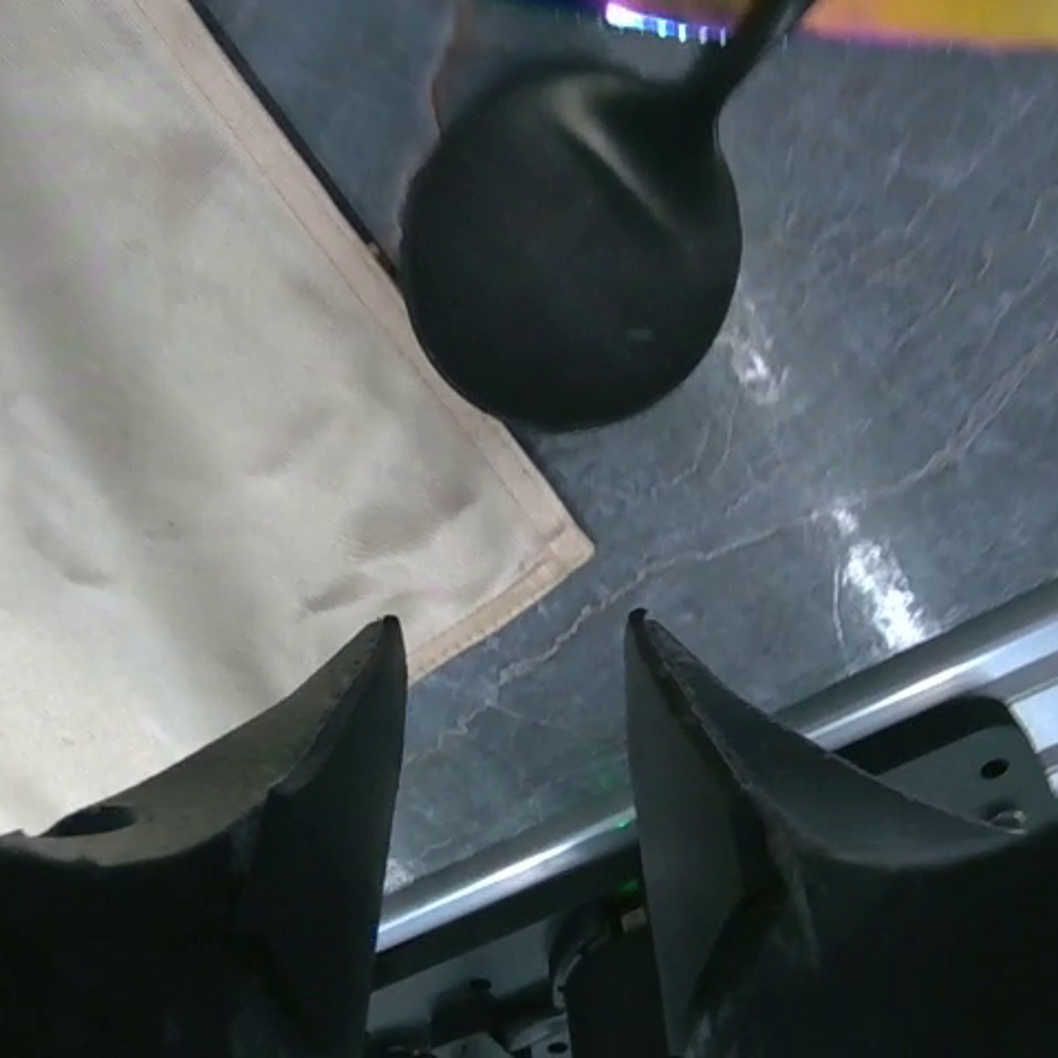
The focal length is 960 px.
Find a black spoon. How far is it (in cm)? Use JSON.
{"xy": [571, 230], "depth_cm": 14.0}
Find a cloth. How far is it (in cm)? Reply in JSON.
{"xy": [38, 446], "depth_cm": 16.7}
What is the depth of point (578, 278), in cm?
14.1
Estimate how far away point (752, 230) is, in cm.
15.4
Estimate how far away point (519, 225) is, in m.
0.139
